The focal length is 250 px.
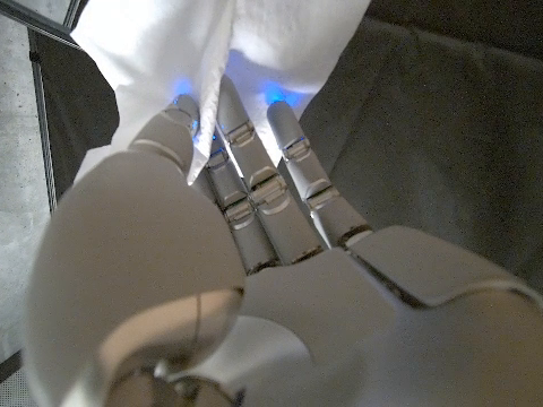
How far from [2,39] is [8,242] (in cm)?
54.1

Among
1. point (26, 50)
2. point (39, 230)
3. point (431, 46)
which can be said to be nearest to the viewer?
point (431, 46)

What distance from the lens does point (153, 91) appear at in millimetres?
122

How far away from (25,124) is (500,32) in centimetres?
97.8

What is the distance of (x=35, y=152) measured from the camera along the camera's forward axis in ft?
2.129

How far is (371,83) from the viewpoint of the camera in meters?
0.413

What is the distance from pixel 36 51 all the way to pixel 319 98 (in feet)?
2.330

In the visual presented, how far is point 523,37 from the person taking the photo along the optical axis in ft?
1.173

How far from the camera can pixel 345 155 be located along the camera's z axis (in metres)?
0.454

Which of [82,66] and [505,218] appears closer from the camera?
[505,218]

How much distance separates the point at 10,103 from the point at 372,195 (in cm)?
86.5

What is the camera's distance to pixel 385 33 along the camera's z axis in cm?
39.1

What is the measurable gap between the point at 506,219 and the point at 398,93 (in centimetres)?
22.4

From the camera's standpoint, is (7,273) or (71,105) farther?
(7,273)

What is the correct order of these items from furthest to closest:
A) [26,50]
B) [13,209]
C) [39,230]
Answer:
[39,230] > [13,209] > [26,50]

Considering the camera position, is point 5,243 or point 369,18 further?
point 5,243

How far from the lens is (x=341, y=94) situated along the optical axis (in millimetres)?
429

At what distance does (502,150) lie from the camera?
0.395 metres

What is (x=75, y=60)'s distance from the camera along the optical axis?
1.819 feet

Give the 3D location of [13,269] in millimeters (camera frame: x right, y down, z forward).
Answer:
(-874, 206, 720)

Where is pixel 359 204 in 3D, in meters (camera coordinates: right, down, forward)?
(0.149, 0.001, 0.471)

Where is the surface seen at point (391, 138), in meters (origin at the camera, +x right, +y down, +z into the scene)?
(0.182, -0.092, 0.427)

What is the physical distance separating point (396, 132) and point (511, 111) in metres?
0.125
